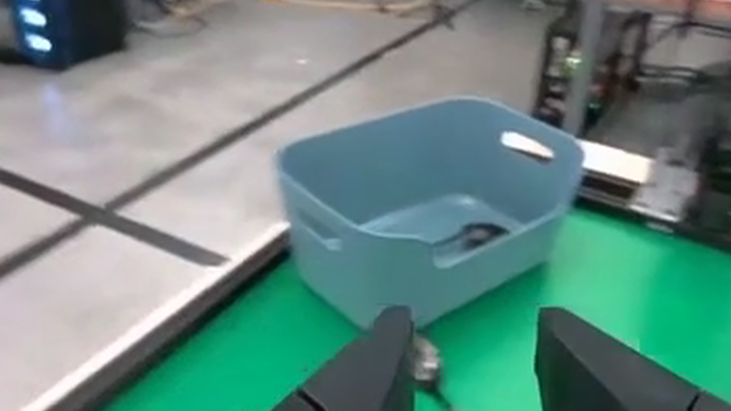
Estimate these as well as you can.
> The grey-blue bin width? Measure in mm.
About 279 millimetres across.
> For this photo, is the grey-blue bin or the dark spoon at x=428, y=362 closer to the camera?
The closer one is the dark spoon.
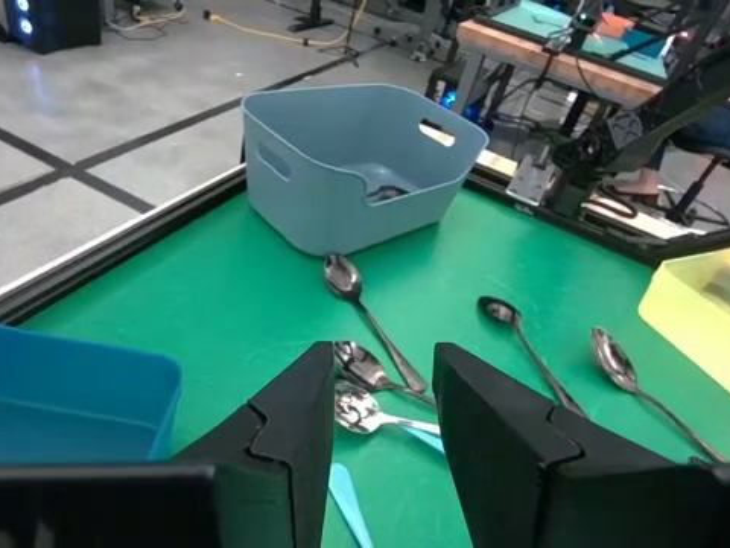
> For this photo, is the grey-blue bin or the handle at x=414, y=379 closer to the camera?
The closer one is the handle.
